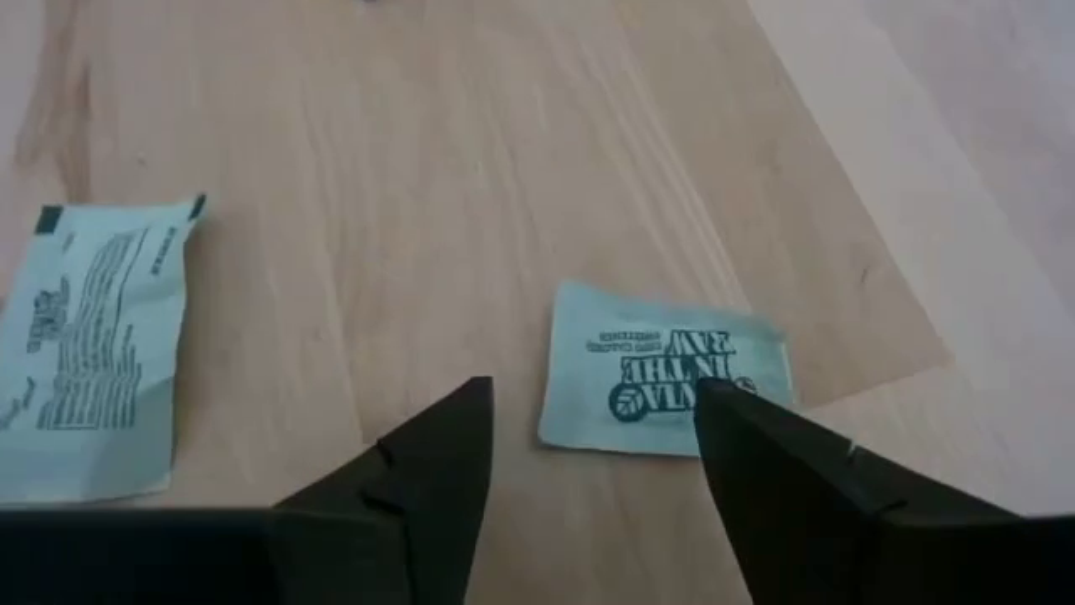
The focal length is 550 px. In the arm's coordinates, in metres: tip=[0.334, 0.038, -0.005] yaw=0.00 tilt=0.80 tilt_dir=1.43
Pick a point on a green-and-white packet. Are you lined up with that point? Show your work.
Green-and-white packet: at (94, 308)
Where the gripper would land if lowered vertically: (586, 404)
Offset right in the picture ≈ -0.097 m
Offset up in the picture ≈ 0.014 m
Picture right, in the arm's axes = (cos(yaw), sin(yaw)) = (cos(0.00), sin(0.00)) = (1.000, 0.000)
Picture up, in the arm's axes = (-sin(yaw), cos(yaw)) = (0.000, 1.000)
Move = offset right × picture right + offset up × picture up = -0.097 × (1.000, 0.000) + 0.014 × (0.000, 1.000) = (-0.097, 0.014) m
Target = tip + move = (0.334, 0.038) + (-0.097, 0.014) = (0.237, 0.052) m
Length of the move = √((-0.097)² + 0.014²) = 0.098 m
Lined up (within 0.02 m)? 0.098 ≥ 0.02, so no
